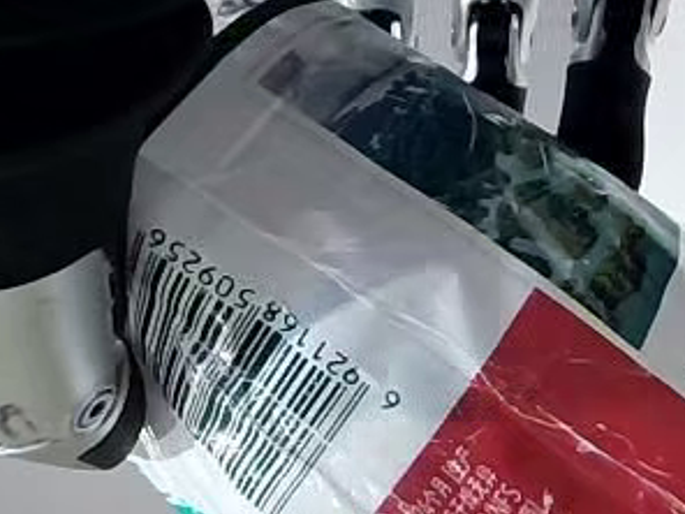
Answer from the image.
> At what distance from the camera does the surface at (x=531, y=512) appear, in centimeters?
About 7.3 cm from the camera.
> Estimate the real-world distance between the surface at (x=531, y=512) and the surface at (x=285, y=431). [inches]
About 1.1 in, straight-line.
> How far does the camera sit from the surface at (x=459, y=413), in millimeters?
Approximately 75 mm.
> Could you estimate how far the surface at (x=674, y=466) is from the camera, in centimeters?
It's about 7.3 cm away.
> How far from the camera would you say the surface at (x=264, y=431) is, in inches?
Roughly 3.2 in.
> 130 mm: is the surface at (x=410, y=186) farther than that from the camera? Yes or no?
No
